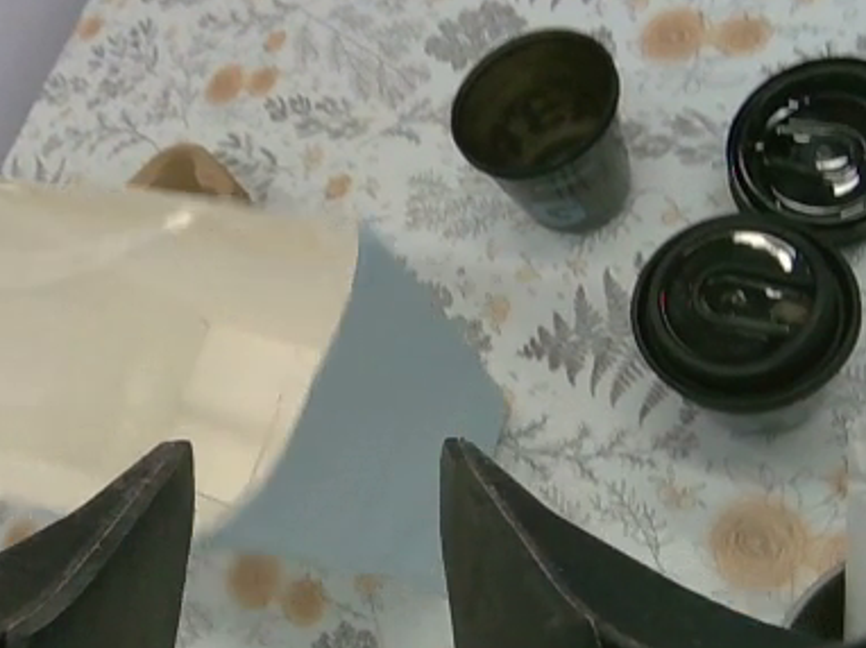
### With x counting up from the image's left edge, would assigning the black lid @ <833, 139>'s x to the black coffee cup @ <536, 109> by mistake give an x that is too large or too small?
too large

### If the black coffee cup were shoved sideways into the black lid, which side of the black coffee cup would take the hit, left or right, as the camera sees it?
right

### Which vertical edge of the picture, left or right, is nearest to the paper bag @ <57, 331>?
left

### Should someone behind the camera, looking the same way, grab the paper bag @ <57, 331> with their right or left hand if they want to reach across their body?
right

